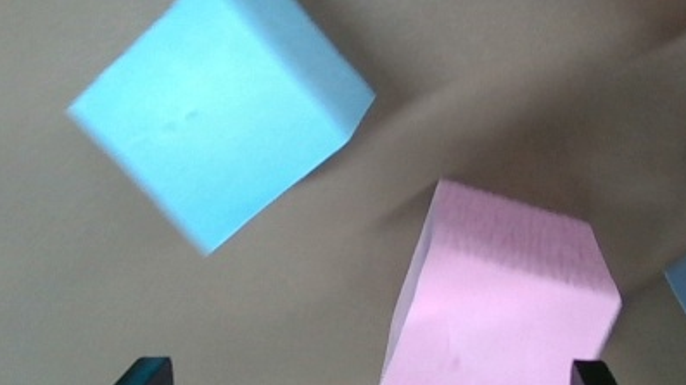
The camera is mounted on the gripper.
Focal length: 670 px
Q1. In this image, is the light blue block @ [232, 97] narrower than 2 inches?
A) No
B) Yes
A1. A

